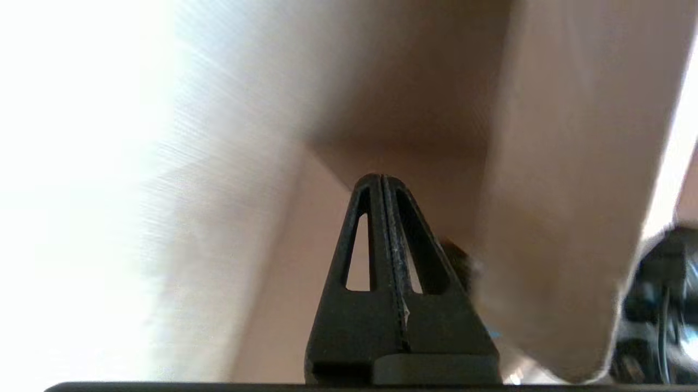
Prompt: Is the distance from the camera to the point at (108, 357) smaller than the distance from the camera to the point at (216, 102)? Write 1 for yes and 0 for no.
Response: 0

Prompt: depth of the point at (182, 228)
In mm, please. Leave out the unit.
Response: 172

Prompt: Give me the range from the camera to the point at (125, 353). In mm, please. Leave out the unit.
Response: 200

